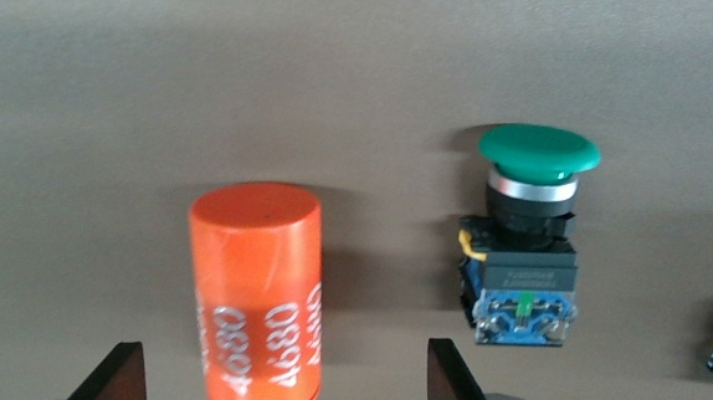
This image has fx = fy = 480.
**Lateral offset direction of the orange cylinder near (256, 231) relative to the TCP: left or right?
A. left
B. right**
A

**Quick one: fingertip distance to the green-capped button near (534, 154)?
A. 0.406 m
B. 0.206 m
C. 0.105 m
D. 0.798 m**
C

